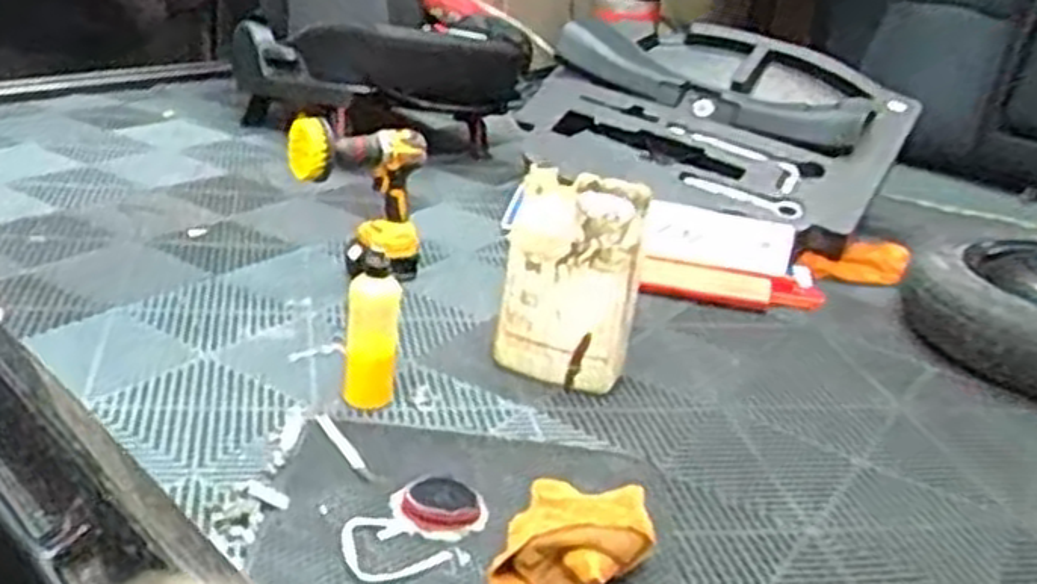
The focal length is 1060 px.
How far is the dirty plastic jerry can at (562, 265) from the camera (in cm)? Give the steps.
Endpoints: (586, 172), (549, 384)
Physical size ≈ 30.8 cm
Size in the image = √((586 − 549)² + (384 − 172)²) = 215 px
Distance = focal length × physical size / size in the image = 1060 × 30.8 / 215 = 151.9 cm
